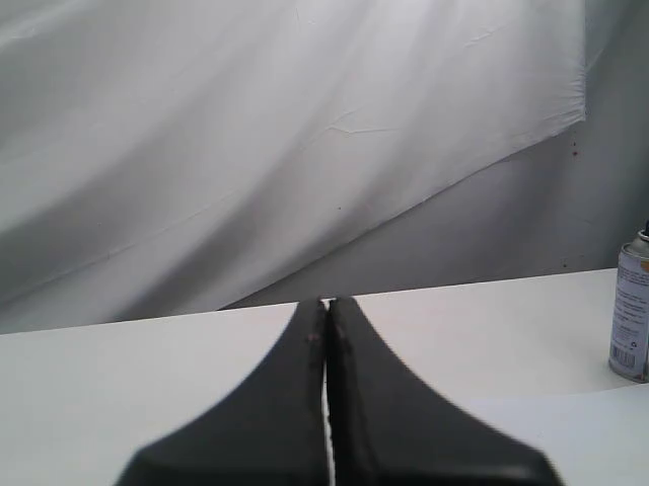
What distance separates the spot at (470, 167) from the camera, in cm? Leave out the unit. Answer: 100.2
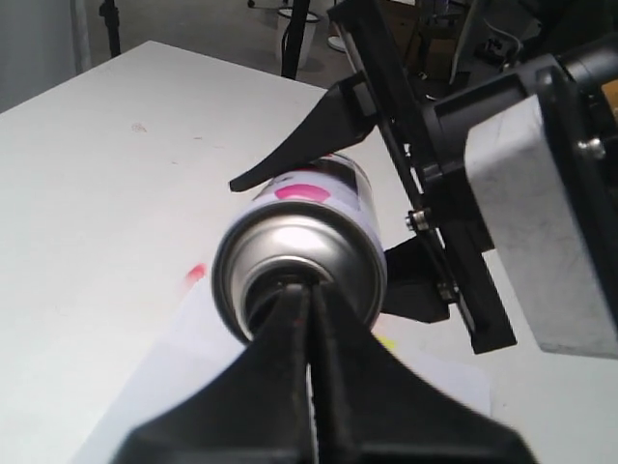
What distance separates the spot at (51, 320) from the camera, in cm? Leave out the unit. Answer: 33.4
